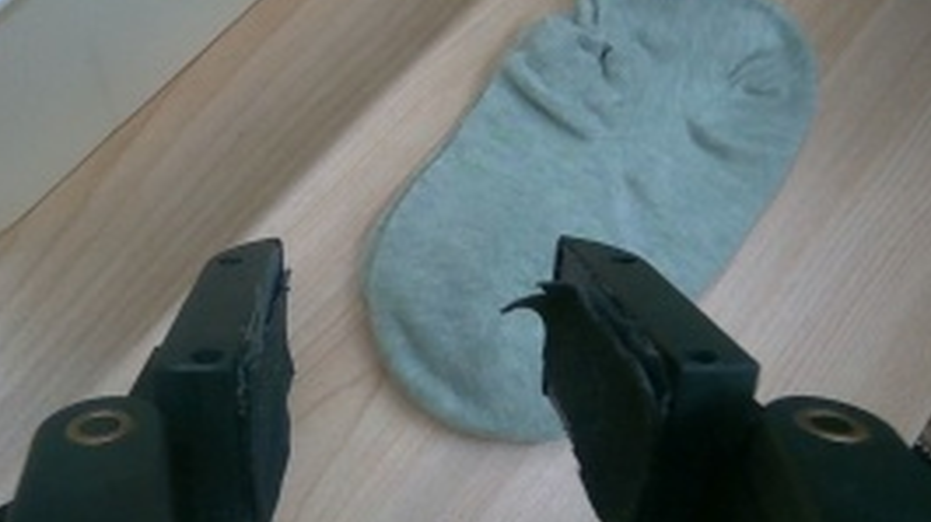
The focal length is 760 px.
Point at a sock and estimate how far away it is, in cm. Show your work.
Location: (600, 155)
Edges: (470, 107), (706, 288)
Span in the image = √((706 - 470)² + (288 - 107)²) = 297 px
True span ≈ 8.2 cm
Distance = focal length · true span / span in the image = 760 · 8.2 / 297 = 21.0 cm
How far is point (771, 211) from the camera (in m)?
0.22
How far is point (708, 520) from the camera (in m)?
0.08
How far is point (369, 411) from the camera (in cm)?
18.7
